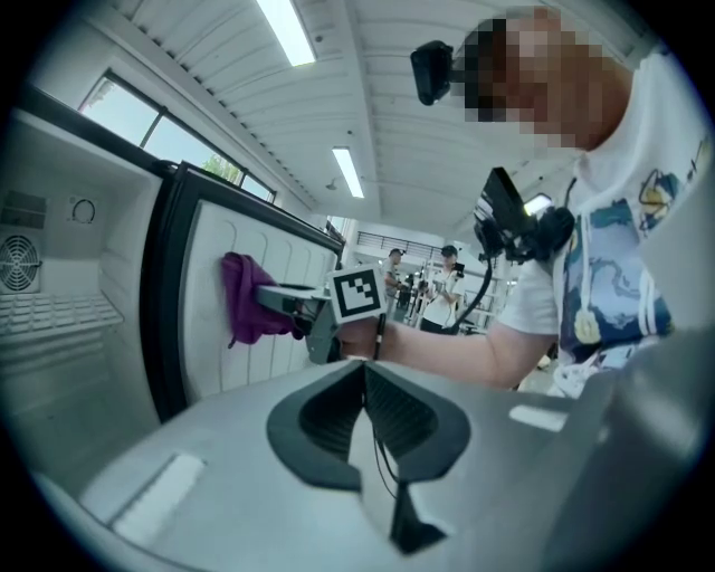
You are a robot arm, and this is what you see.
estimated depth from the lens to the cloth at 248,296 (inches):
8.5
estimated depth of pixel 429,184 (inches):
90.8
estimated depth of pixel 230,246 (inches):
7.8
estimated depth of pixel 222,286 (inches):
7.9
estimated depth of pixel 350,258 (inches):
157.5
